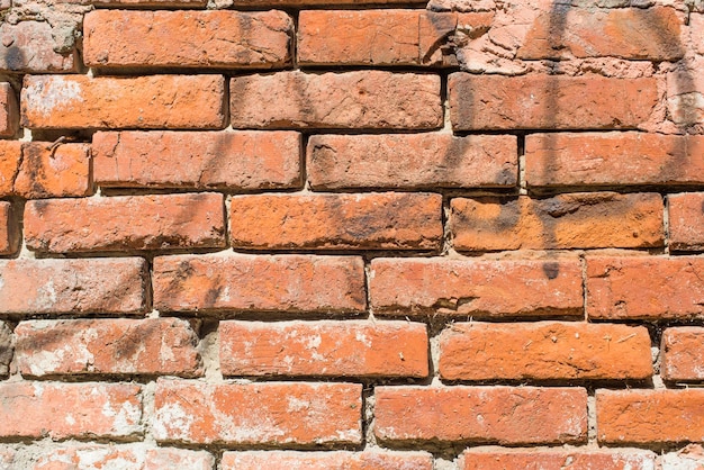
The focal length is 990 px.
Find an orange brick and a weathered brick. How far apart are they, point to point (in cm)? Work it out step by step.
Orange brick: at (477, 287), depth ≈ 112.2 cm
Weathered brick: at (259, 282), depth ≈ 112.9 cm
Offset in the image plane ≈ 24.8 cm
Depth offset = 112.9 − 112.2 = 0.7 cm
Distance = √(offset in the image plane² + depth offset²) = √(24.8² + 0.7²) = 24.8 cm
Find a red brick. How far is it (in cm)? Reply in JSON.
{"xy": [544, 351], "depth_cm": 111.6}
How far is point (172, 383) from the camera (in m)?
1.138
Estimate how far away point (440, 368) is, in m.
1.128
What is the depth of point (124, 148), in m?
1.140
